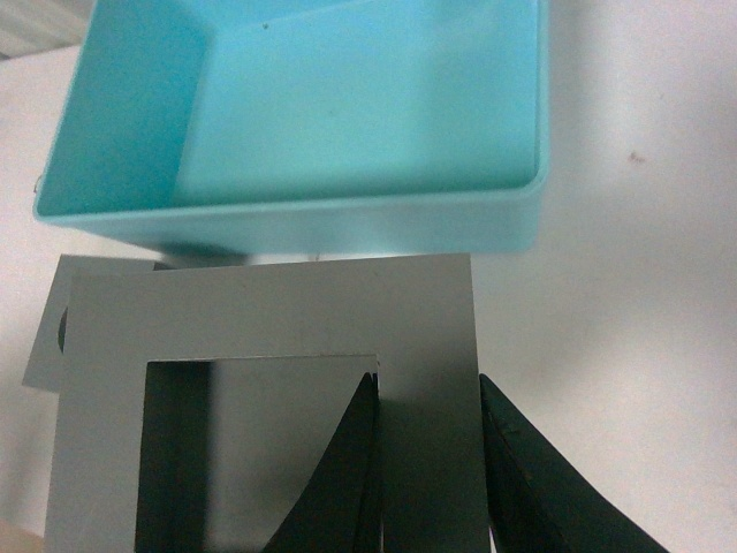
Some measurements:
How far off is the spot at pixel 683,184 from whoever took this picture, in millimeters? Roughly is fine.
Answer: Its depth is about 267 mm.
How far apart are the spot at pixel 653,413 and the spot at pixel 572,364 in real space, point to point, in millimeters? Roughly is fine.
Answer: Just about 46 mm.
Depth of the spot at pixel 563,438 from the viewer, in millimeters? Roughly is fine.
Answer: Roughly 257 mm from the viewpoint.
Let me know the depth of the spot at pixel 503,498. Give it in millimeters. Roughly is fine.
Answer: Roughly 76 mm.
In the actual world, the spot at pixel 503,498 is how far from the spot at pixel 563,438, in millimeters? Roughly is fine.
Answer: roughly 207 mm
